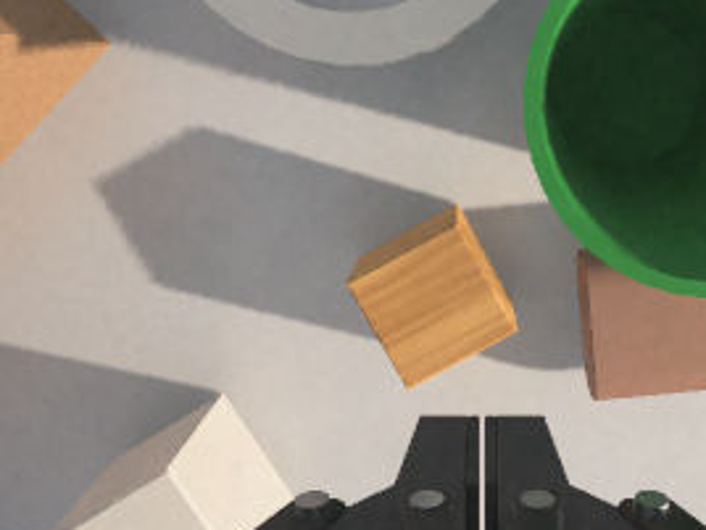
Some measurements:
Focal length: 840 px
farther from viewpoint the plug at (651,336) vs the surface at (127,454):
The surface at (127,454).
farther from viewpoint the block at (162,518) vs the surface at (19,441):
The surface at (19,441).
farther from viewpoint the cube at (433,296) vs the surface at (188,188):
The surface at (188,188).
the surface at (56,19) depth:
9 inches.
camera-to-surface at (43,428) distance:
11 inches.
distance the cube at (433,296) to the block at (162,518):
3 inches.
